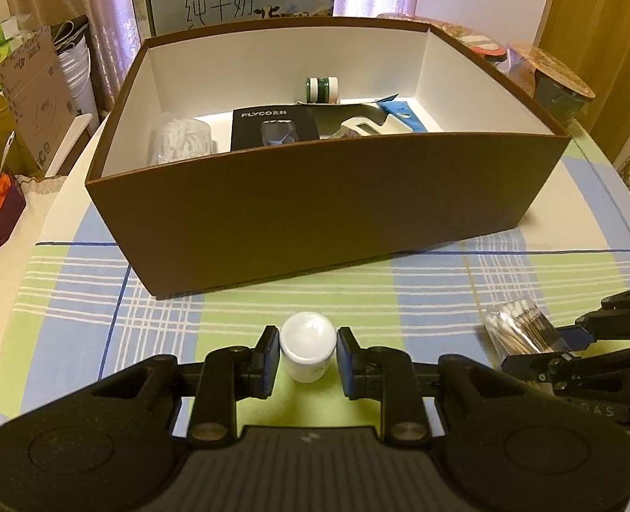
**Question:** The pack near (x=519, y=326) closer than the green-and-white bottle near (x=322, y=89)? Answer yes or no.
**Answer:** Yes

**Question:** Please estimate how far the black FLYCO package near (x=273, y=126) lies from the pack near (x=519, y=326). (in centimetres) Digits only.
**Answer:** 25.8

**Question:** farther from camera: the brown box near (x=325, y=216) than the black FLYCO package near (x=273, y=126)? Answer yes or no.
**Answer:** No

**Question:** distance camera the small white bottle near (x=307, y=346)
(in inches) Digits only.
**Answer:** 5.8

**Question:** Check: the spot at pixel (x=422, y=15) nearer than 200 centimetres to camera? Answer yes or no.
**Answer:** Yes

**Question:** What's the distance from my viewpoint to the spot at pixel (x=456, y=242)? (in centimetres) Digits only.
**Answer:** 28.6

